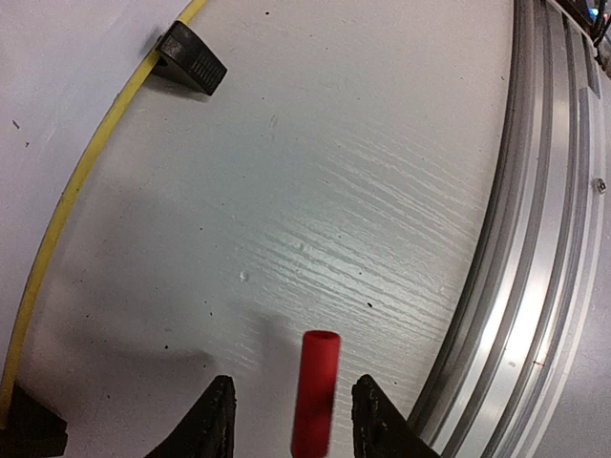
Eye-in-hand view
I want to know how far the spot at pixel <339, 49> is from the camera. Round it. Tell me briefly. I'd say 0.14 m.
Quick one: how much further out is the spot at pixel <237, 415> than the spot at pixel <321, 426>? Round it. Tell me briefly. By about 0.04 m.
Check whether the distance from the camera to the short red cylinder at <316, 386> is below 0.049 m. Yes or no? No.
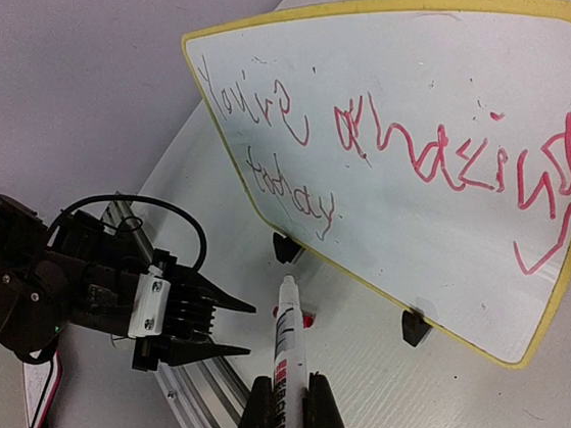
I want to know how far the white marker at <287, 343> is from the camera. Round it. Tell me briefly. I'd say 0.11 m.
Quick one: how much further out is the spot at pixel <217, 196> than the spot at pixel <255, 318>? Round it. Tell me briefly. By about 0.14 m.
Check whether the distance from the camera to the spot at pixel <112, 55> is below 1 m. Yes or no? Yes.
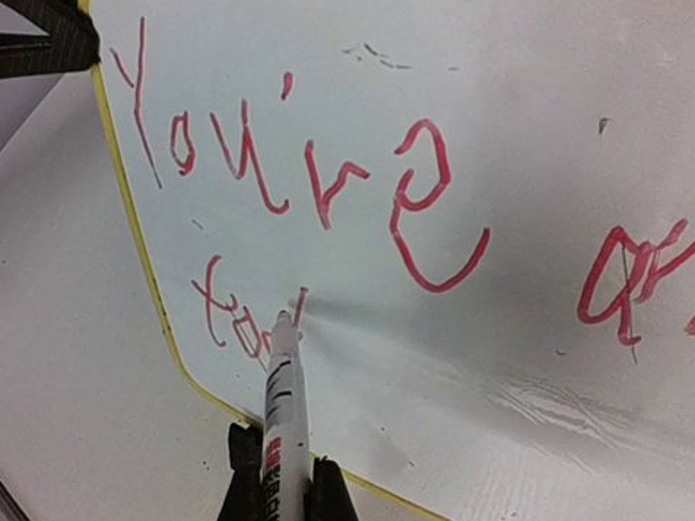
I want to know how far the spot at pixel <76, 348> is from the camera. Round it. Tell me briefly. I'd say 0.31 m.
Quick one: how much further out is the spot at pixel <171, 269> than the marker at <283, 387>? Round it. Tell me briefly. By about 0.08 m.
Check whether the distance from the camera to the spot at pixel <12, 164> is below 0.3 m. Yes or no? No.
